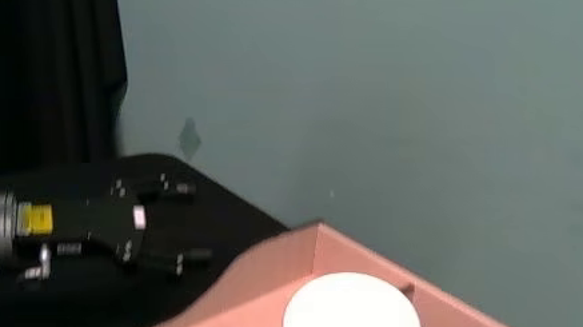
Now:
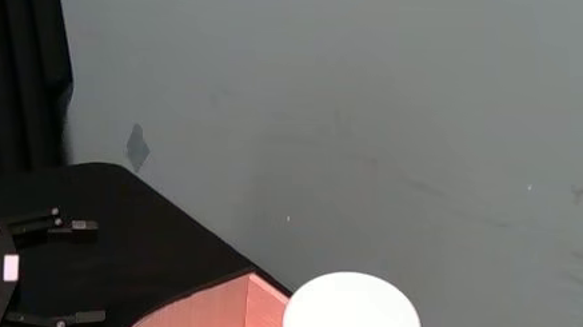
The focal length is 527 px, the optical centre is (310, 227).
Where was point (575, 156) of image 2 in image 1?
[571, 131]
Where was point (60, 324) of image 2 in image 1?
[180, 258]
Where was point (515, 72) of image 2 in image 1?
[524, 67]
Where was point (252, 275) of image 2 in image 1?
[321, 226]
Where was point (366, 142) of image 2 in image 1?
[401, 126]
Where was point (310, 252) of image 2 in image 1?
[351, 222]
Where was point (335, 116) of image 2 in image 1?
[375, 106]
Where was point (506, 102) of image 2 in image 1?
[517, 90]
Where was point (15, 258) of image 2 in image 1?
[141, 208]
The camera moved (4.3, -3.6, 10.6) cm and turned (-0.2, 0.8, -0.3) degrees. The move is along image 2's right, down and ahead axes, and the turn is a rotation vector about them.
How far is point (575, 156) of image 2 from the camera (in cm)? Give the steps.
In image 1: (571, 131)
Lens distortion: small
With the camera's turn undone = (571, 131) rotated by (0.2, -0.8, 0.3) degrees = (563, 131)
Disparity in y = 131 − 156 = -25 px
Pixels from centre = 131 − 227 = -96 px
Depth = (focal length × move down − pixels from centre × move ahead) ÷ disparity = (527 × (-3.6) − (-96) × 10.6) ÷ (-25) = (-1897.2 − (-1017.6)) ÷ (-25) = -879.6 ÷ (-25) = 35.2 cm
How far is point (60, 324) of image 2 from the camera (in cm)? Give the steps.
In image 1: (180, 258)
Lens distortion: small
With the camera's turn undone = (180, 258) rotated by (0.2, -0.8, 0.3) degrees = (172, 256)
Disparity in x = 172 − 60 = 112 px
Pixels from centre = 172 − 310 = -138 px
Depth = (focal length × move right − pixels from centre × move ahead) ÷ disparity = (527 × 4.3 − (-138) × 10.6) ÷ 112 = (2266.1 − (-1462.8)) ÷ 112 = 3728.9 ÷ 112 = 33.3 cm
